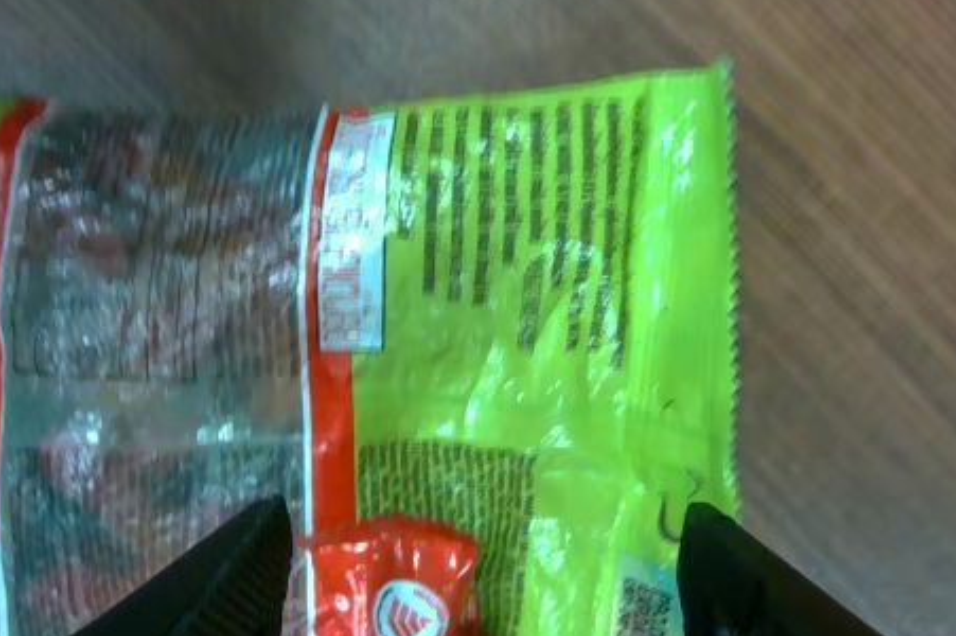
From the current fingertip position, the green plastic packet located at (x=369, y=312) is reached by moving 2 centimetres left, 1 centimetre up and 4 centimetres forward.
